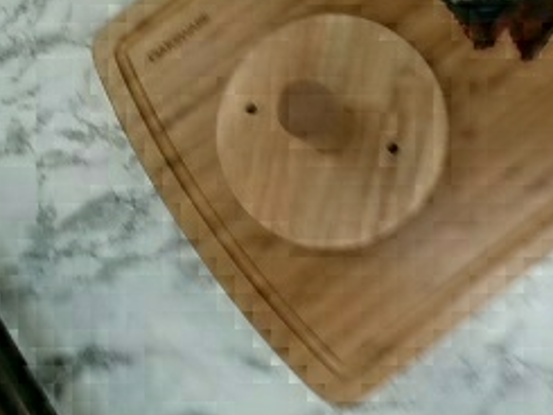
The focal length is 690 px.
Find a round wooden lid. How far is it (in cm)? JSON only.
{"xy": [332, 116], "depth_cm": 36.1}
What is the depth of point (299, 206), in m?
0.417
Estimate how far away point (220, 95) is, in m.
0.457
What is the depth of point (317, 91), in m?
0.355
